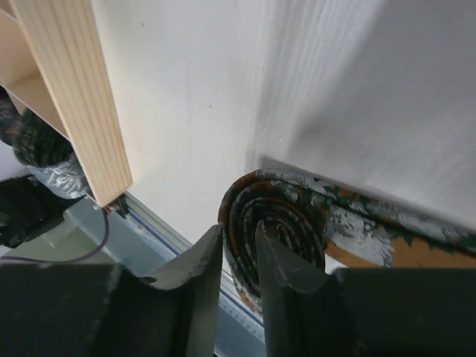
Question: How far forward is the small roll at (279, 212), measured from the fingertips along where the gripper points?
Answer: 19 millimeters.

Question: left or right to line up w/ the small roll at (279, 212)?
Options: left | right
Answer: right

